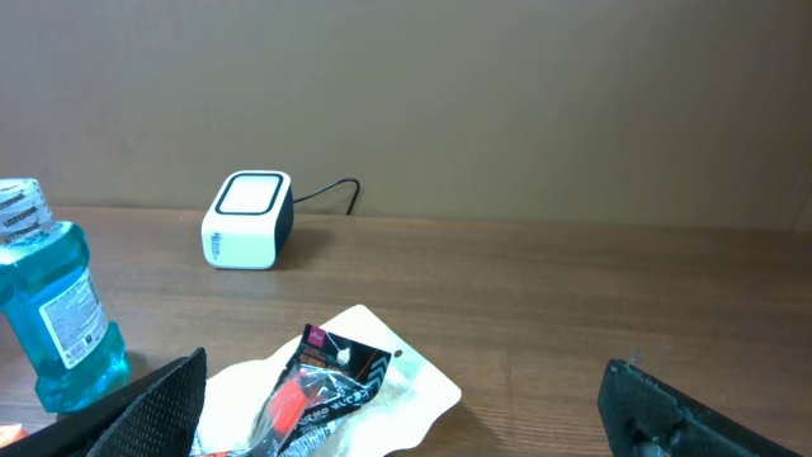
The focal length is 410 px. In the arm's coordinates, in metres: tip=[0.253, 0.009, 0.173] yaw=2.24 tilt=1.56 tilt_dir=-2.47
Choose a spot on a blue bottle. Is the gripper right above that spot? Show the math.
Blue bottle: at (71, 342)
Where the gripper would land: below the image
Offset right in the image ≈ -0.240 m
Offset up in the image ≈ 0.156 m
Image right, in the arm's axes = (cos(yaw), sin(yaw)) = (cos(2.24), sin(2.24)) = (-0.620, 0.784)
Image up, in the arm's axes = (-sin(yaw), cos(yaw)) = (-0.784, -0.620)
Move = offset right · image right + offset up · image up = -0.240 · (-0.620, 0.784) + 0.156 · (-0.784, -0.620) = (0.026, -0.285) m
Target = tip + move = (0.253, 0.009) + (0.026, -0.285) = (0.279, -0.276) m
Distance to move = √(0.026² + (-0.285)²) = 0.286 m
Lined up (within 0.02 m)? 0.286 ≥ 0.02, so no
